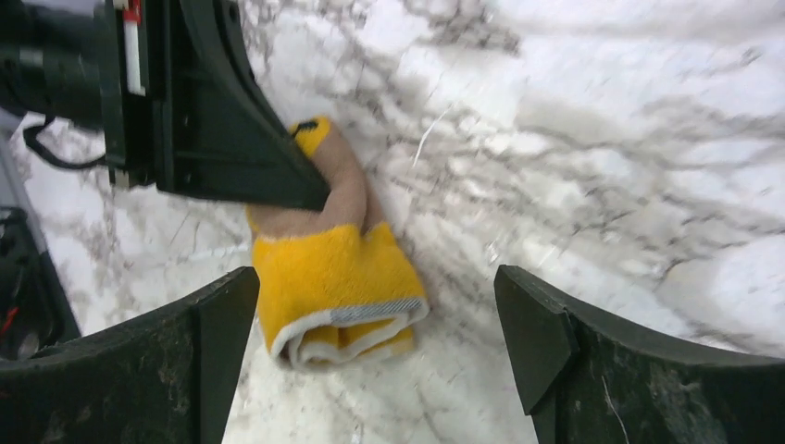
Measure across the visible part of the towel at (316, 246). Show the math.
Real size ≈ 7.5 cm
Edges: (252, 263), (390, 227)
Apparent size = sqrt((390 - 252)^2 + (263 - 227)^2) = 143 px
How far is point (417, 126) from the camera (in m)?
0.25
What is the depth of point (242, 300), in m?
0.13
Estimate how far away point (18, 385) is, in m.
0.05
